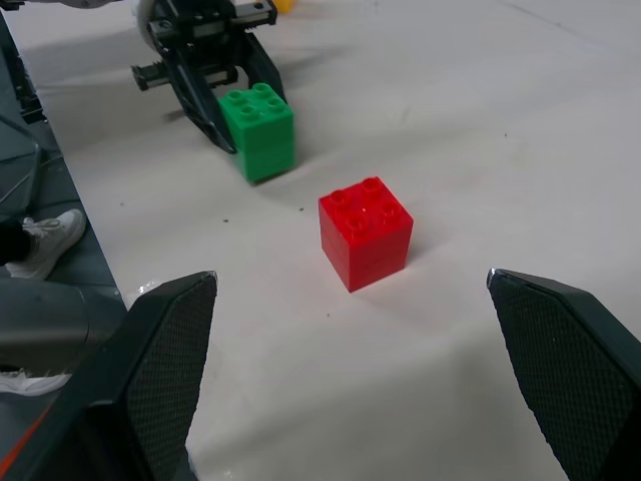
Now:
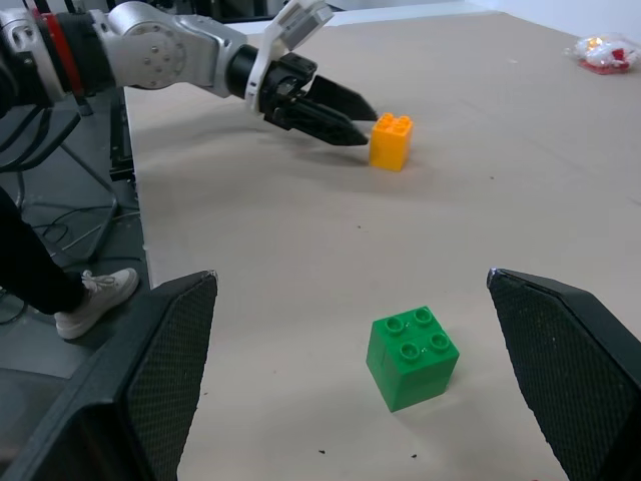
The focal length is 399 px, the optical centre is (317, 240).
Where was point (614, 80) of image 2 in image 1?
out of view
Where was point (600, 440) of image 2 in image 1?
on the gripper
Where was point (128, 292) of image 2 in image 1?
[78, 232]
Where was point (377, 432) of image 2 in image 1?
[268, 199]
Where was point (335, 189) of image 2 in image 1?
hidden
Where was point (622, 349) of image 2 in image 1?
on the gripper
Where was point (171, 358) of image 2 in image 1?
on the gripper
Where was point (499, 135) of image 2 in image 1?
out of view
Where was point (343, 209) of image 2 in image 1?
hidden
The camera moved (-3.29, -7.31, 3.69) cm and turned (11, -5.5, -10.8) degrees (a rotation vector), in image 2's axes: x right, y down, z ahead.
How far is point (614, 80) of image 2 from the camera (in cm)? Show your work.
Match in image 1: out of view, so can't triangulate
Estimated depth ≈ 54.0 cm
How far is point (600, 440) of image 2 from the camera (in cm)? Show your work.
Match in image 1: it moves with the camera, so can't triangulate
Estimated depth ≈ 6.3 cm
